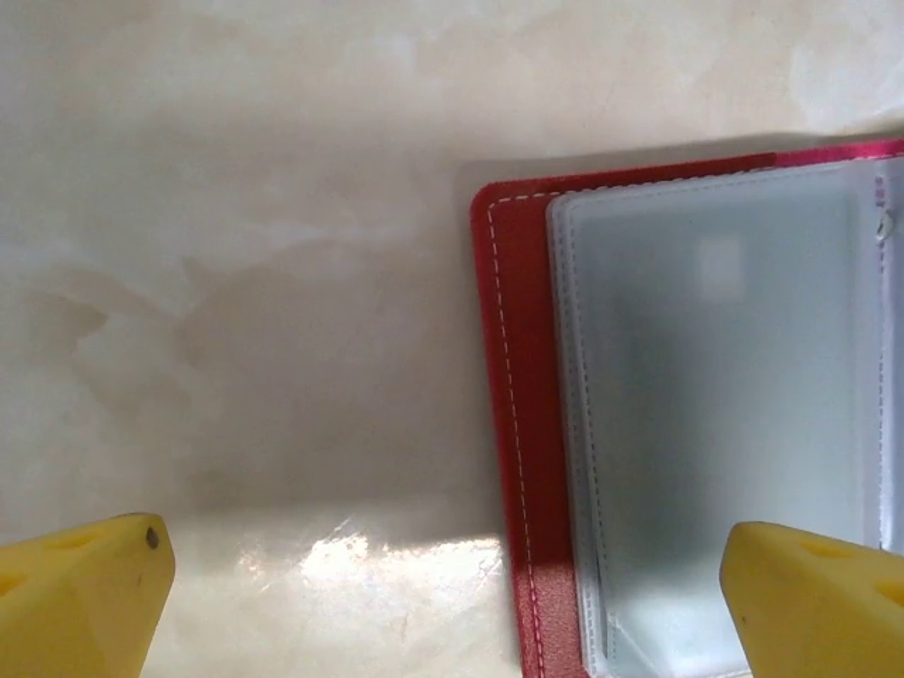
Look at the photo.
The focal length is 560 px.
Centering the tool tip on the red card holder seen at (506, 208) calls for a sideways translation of 1.1 cm right.
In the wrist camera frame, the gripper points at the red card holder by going up.
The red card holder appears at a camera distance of 10.2 cm.
